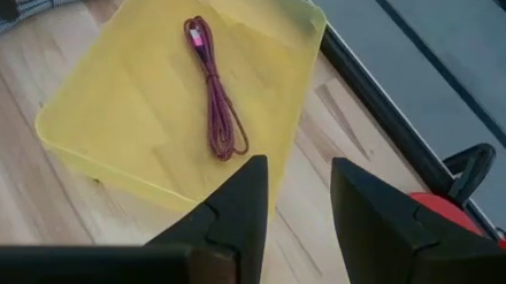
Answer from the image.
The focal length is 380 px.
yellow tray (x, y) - (184, 82)
